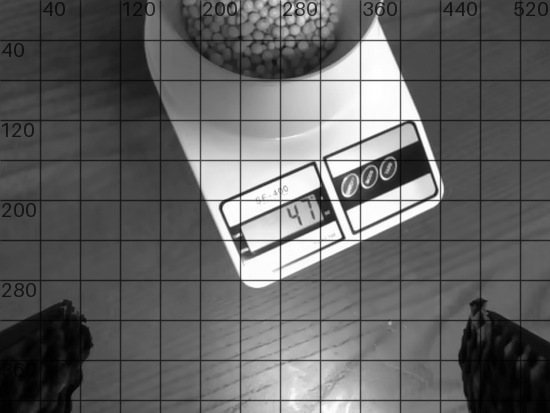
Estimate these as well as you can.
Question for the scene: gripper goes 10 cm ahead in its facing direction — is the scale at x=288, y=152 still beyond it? Yep.
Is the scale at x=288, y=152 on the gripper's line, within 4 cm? Yep.
